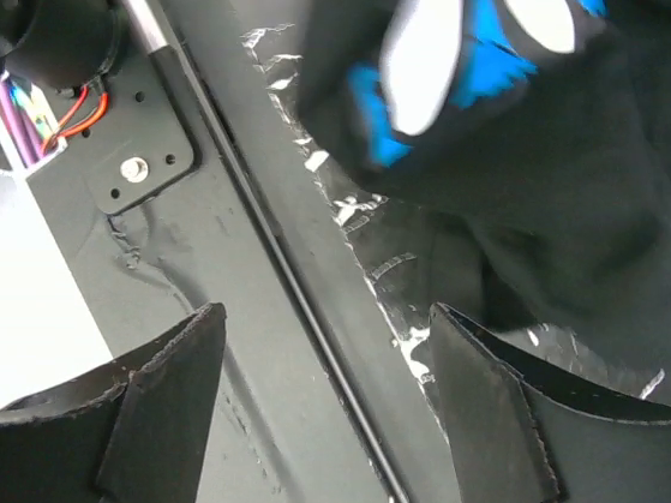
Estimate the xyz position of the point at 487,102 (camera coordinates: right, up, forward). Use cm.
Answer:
(5.8, 5.7, 18.1)

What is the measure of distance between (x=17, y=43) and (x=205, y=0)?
0.11m

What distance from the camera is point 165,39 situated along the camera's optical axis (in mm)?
266

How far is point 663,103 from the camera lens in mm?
222

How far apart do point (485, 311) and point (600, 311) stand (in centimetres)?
5.4

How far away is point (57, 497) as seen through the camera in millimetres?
60

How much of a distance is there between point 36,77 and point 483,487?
265 millimetres

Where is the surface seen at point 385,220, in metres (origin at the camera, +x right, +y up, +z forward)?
(0.027, 0.017, 0.253)

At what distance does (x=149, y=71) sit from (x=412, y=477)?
0.27m

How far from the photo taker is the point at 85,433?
6.6 centimetres

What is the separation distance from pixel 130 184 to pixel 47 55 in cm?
7.7

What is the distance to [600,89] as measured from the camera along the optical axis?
0.606ft

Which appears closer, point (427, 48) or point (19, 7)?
point (427, 48)

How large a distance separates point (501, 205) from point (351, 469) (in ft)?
0.56

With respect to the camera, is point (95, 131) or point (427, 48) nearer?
point (427, 48)

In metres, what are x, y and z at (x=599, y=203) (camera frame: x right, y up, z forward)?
(0.098, 0.018, 0.176)

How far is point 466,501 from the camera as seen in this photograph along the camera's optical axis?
4.37 inches

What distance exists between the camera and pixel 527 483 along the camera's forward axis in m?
0.08

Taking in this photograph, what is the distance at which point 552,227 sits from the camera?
0.18m

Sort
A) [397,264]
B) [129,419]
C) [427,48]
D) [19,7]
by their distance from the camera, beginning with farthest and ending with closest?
1. [397,264]
2. [19,7]
3. [427,48]
4. [129,419]

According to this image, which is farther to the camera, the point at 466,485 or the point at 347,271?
the point at 347,271

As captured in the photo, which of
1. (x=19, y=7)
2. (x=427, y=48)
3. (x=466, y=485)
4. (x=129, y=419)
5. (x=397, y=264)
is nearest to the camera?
(x=129, y=419)

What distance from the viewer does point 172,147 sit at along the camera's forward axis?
0.27m
